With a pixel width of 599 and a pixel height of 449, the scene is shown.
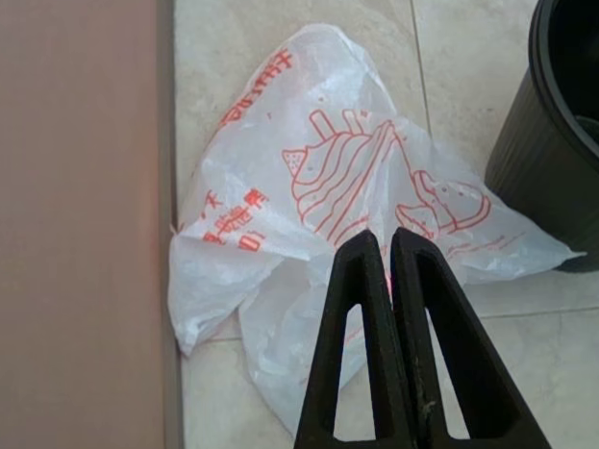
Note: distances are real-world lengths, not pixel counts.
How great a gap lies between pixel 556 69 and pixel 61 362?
0.532 meters

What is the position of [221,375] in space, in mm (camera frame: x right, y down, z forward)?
(-83, 160, 664)

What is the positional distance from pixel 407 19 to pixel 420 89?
0.105 meters

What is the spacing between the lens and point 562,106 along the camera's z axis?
44.0 cm

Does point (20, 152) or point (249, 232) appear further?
point (249, 232)

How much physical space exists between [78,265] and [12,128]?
10.6cm

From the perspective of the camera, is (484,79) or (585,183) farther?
(484,79)

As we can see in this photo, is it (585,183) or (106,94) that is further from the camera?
(106,94)

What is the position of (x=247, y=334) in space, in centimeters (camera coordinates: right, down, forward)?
(-5.4, 11.3, 64.8)

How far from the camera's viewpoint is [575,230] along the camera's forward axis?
0.561 meters

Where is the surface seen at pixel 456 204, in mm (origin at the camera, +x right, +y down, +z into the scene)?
(154, -20, 625)

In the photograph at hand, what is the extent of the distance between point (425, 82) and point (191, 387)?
46.3cm

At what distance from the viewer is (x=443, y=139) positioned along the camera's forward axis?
0.770 meters

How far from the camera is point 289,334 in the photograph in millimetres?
631

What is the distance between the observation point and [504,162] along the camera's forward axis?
0.612 m

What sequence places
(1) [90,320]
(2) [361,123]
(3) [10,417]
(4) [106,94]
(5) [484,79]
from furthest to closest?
1. (5) [484,79]
2. (2) [361,123]
3. (4) [106,94]
4. (1) [90,320]
5. (3) [10,417]

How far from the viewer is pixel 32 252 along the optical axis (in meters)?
0.400

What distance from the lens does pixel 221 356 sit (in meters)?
0.670

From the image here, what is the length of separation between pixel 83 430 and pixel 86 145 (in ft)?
0.700

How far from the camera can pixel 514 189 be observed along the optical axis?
60.7 cm

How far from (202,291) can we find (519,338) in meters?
0.345

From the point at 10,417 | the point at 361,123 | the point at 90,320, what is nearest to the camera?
the point at 10,417

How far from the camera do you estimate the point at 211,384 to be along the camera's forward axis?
661mm
